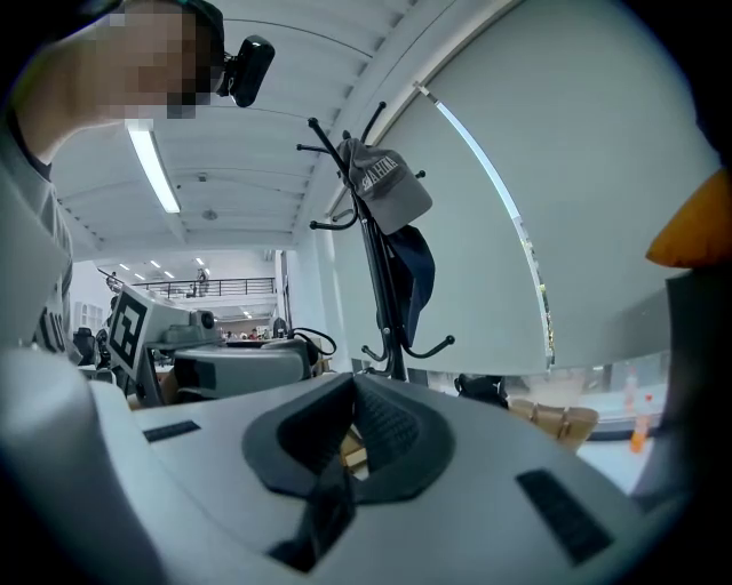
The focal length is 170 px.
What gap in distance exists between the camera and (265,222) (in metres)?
2.589

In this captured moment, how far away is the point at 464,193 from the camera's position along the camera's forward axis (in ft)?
2.339

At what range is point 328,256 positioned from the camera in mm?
2119

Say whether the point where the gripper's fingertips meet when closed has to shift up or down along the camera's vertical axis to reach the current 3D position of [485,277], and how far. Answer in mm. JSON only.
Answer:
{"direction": "up", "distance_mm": 120}

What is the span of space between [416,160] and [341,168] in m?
0.938

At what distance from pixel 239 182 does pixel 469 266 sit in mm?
2527

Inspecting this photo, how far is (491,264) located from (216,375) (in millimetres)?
894

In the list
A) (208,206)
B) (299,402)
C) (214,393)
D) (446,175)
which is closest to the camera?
(299,402)

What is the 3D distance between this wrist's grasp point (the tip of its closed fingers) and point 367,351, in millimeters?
347

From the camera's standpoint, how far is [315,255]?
2.149 m

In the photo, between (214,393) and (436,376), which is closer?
(214,393)

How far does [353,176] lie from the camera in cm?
30.6

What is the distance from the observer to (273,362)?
0.103m

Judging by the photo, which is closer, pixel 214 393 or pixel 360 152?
pixel 214 393

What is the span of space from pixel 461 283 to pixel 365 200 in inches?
26.57

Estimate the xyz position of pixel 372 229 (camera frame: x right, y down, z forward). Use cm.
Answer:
(2.8, -14.0, 36.9)

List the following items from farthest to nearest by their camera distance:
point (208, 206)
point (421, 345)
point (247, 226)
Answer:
point (247, 226)
point (208, 206)
point (421, 345)

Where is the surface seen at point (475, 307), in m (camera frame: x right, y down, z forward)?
(0.543, 0.075, 0.721)

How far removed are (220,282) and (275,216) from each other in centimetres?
271.9

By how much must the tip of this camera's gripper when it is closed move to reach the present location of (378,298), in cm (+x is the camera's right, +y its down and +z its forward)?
(4.5, -3.9, 24.4)

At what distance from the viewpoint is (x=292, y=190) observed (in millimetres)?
2076

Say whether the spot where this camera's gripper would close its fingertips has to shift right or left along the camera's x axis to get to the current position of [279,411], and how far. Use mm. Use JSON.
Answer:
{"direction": "left", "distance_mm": 25}

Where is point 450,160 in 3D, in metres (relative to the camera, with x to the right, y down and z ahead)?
(0.494, -0.719, 0.744)

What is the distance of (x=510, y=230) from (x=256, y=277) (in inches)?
187.58

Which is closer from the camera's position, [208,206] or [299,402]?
[299,402]

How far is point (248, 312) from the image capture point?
4.048 m

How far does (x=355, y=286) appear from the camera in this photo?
5.683ft
